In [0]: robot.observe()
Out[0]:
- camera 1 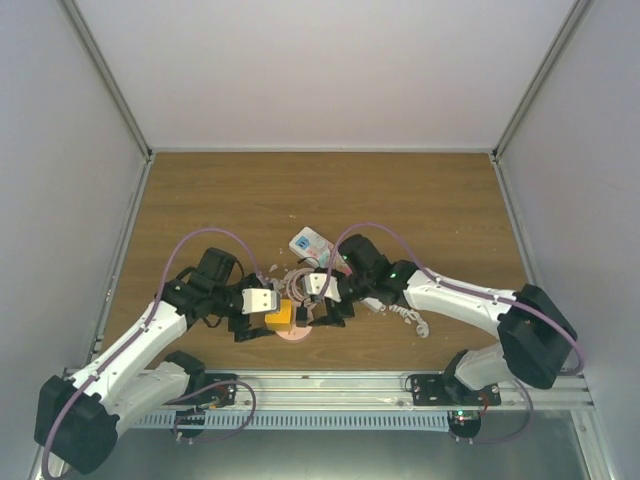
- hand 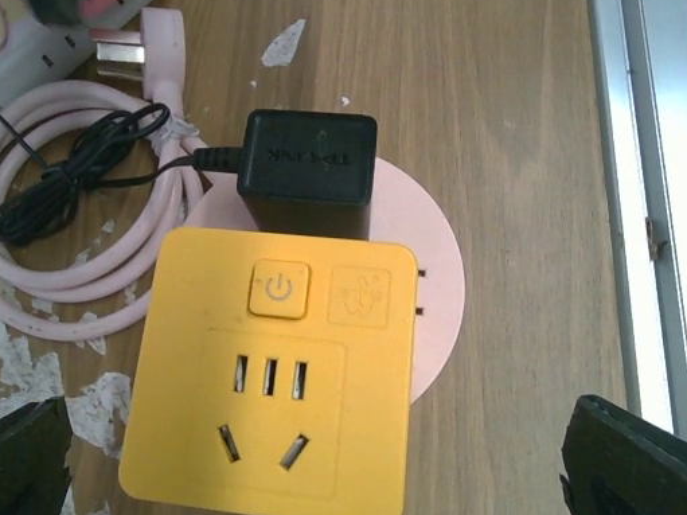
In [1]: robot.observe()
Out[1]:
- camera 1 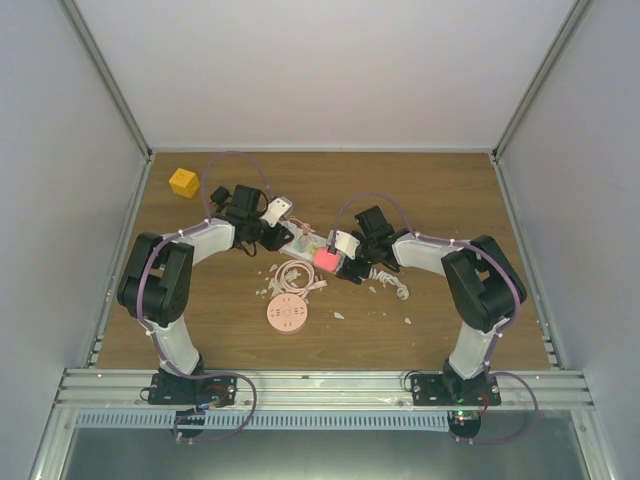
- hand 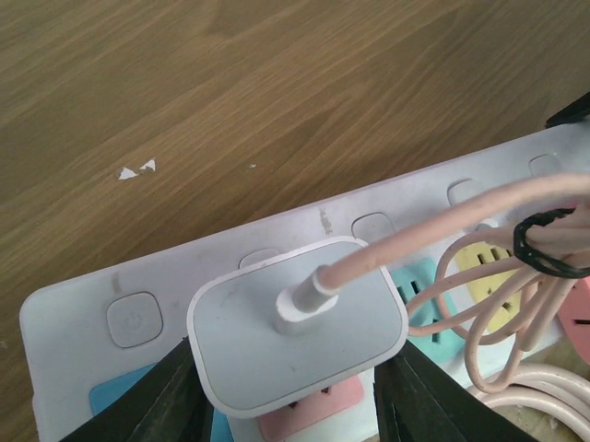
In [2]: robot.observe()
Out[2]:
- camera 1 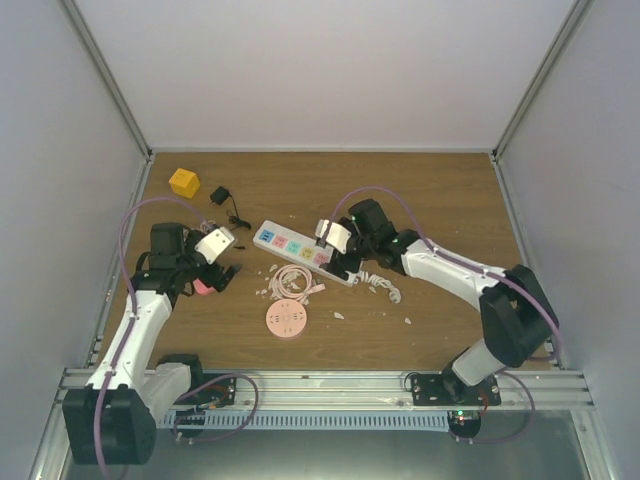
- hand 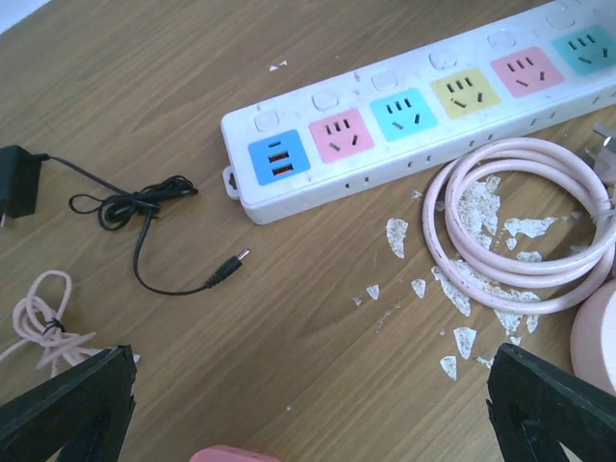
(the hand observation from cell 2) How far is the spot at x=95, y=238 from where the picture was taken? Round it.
27 centimeters
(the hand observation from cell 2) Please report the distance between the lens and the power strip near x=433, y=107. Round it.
24 centimeters
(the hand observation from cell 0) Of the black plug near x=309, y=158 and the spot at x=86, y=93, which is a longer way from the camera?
the spot at x=86, y=93
